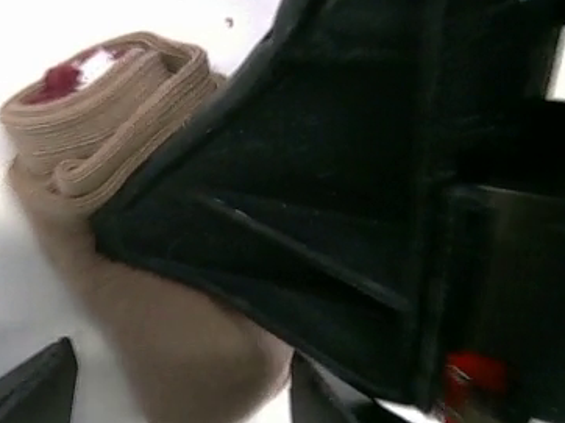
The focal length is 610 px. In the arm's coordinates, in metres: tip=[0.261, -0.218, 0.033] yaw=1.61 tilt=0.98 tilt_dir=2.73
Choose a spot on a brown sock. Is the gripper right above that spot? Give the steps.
Brown sock: pixel (202, 367)
Going straight down, the gripper lands at: (181, 359)
Offset right in the image: about 0.005 m
Offset up in the image: about -0.002 m
Image right, in the arm's axes = (cos(yaw), sin(yaw)) = (cos(1.61), sin(1.61)) = (-0.039, 0.999)
Image up, in the arm's axes = (-sin(yaw), cos(yaw)) = (-0.999, -0.039)
Move = offset right * image right + offset up * image up = 0.005 * (-0.039, 0.999) + (-0.002) * (-0.999, -0.039) = (0.002, 0.005) m
New position = tip + move = (0.261, -0.218) + (0.002, 0.005) = (0.263, -0.213) m
Distance to move = sqrt(0.002^2 + 0.005^2) = 0.005 m
Lined up (within 0.02 m)? 0.005 < 0.02, so yes
